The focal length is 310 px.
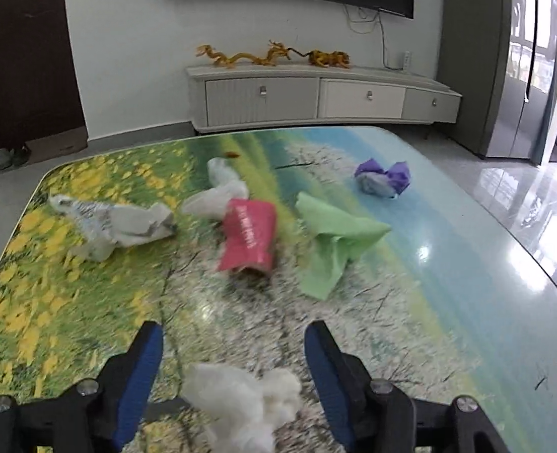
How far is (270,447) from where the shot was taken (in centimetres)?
11.8

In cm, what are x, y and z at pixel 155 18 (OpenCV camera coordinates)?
(-57.0, -107.2, 121.9)

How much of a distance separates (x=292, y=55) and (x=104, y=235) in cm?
165.5

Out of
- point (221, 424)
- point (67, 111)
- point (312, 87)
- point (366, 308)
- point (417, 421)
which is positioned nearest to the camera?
point (417, 421)

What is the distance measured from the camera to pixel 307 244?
0.272 m

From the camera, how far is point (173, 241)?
26.4 cm

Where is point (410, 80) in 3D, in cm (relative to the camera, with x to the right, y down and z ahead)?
(86.5, -92.4, 168.7)

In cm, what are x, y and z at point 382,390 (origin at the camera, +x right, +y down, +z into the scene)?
(3.0, 4.4, 7.4)

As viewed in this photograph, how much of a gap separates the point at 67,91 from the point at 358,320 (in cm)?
235.4

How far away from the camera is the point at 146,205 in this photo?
0.307 metres

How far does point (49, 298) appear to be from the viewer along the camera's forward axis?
0.198 m

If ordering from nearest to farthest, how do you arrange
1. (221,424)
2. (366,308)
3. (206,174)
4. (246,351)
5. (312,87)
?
(221,424) < (246,351) < (366,308) < (206,174) < (312,87)

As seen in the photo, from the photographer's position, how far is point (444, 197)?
1.182 feet

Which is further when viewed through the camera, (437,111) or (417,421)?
(437,111)

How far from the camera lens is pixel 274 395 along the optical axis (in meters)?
0.146

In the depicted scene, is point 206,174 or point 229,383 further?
point 206,174

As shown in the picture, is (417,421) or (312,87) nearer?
(417,421)

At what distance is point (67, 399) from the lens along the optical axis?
2.24 inches

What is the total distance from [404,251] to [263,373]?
17.3 centimetres

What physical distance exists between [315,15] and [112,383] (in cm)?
193.1

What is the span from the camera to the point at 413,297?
229 mm

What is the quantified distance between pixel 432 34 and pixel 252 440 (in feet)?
8.445

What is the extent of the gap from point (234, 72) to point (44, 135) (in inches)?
63.93
